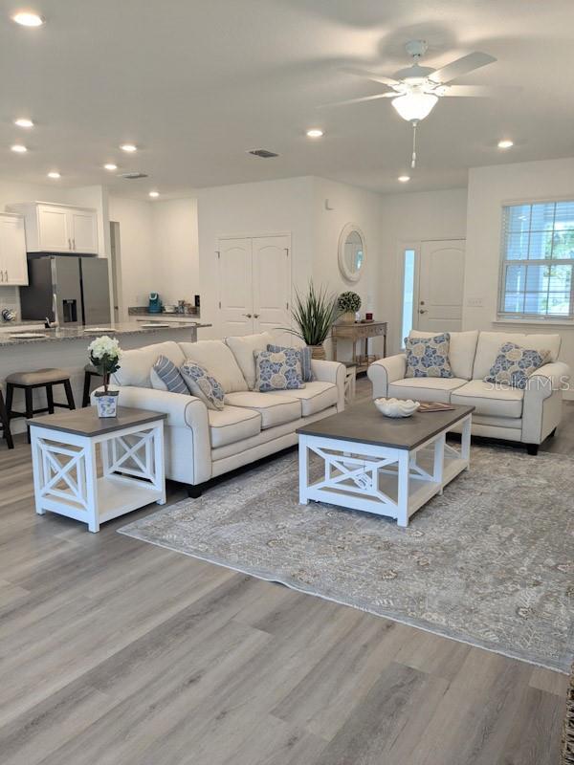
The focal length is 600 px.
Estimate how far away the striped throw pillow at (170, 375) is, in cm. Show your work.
Edge pixels: (162, 355), (162, 390)
Physical size ~ 23.5 cm
Apparent size = 390 - 355 = 35 px
Distance from the camera = focal length * physical size / apparent size = 600 * 23.5 / 35 = 402.9 cm
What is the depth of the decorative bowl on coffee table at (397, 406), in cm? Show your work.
Edge pixels: (374, 403), (419, 406)
Physical size ~ 29.3 cm
Apparent size = sqrt((419 - 374)**2 + (406 - 403)**2) = 45 px
Distance from the camera = focal length * physical size / apparent size = 600 * 29.3 / 45 = 390.7 cm
